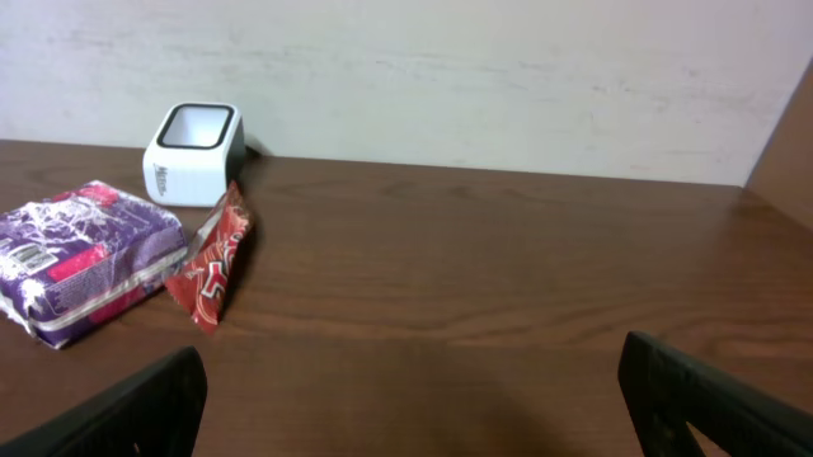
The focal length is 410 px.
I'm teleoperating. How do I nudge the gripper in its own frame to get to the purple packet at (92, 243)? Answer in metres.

It's 0.232 metres to the left, 0.066 metres down and 0.197 metres forward in the gripper's frame.

